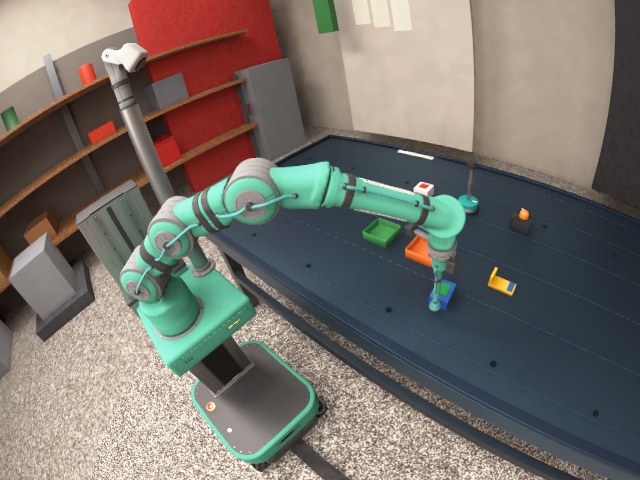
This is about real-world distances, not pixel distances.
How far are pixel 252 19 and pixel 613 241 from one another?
14.698 ft

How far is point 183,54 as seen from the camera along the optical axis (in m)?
2.85

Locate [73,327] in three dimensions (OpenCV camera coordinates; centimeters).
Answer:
(-239.1, 84.9, 208.5)

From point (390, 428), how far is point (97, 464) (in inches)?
71.54

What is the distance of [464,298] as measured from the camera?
831 mm

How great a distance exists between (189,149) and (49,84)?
2.11 m

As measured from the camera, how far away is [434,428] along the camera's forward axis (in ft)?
3.82

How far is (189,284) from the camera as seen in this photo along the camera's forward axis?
881mm

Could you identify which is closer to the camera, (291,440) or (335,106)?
(291,440)

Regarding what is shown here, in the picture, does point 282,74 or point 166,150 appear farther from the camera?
point 282,74

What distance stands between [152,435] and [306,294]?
4.645ft

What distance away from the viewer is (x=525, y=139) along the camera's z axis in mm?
2675

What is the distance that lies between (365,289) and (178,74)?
134.27 inches

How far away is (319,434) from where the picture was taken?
1.26 metres

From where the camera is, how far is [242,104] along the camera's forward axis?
365.0 centimetres

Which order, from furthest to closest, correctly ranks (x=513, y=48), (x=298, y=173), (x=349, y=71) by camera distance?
(x=349, y=71)
(x=513, y=48)
(x=298, y=173)

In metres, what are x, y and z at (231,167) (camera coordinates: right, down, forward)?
(-1.251, -1.025, 3.978)

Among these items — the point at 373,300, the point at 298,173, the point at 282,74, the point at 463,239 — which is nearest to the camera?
the point at 298,173

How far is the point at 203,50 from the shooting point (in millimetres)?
3000

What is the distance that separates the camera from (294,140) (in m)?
4.21

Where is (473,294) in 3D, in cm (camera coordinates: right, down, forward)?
(48.1, 17.1, 83.4)

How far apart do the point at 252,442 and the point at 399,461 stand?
679mm

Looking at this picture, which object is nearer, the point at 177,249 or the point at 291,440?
the point at 177,249
